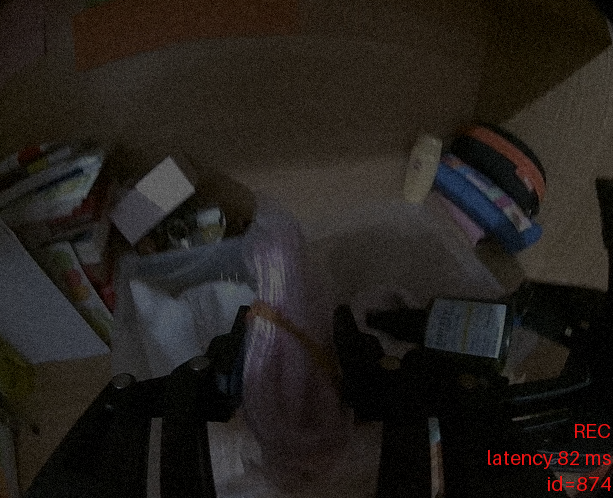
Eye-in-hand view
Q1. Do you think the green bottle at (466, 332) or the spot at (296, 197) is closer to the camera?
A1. The green bottle at (466, 332) is nearer the lens.

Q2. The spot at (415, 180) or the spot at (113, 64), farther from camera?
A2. Probably the spot at (415, 180).

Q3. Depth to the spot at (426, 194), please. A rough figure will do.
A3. It's about 0.34 m away.

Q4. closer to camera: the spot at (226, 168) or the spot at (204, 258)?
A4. Looks like the spot at (204, 258).

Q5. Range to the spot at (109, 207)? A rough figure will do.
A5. 0.16 m.

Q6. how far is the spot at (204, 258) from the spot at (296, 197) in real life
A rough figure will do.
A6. roughly 0.17 m

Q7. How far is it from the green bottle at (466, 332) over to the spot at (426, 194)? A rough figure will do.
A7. About 0.27 m apart.

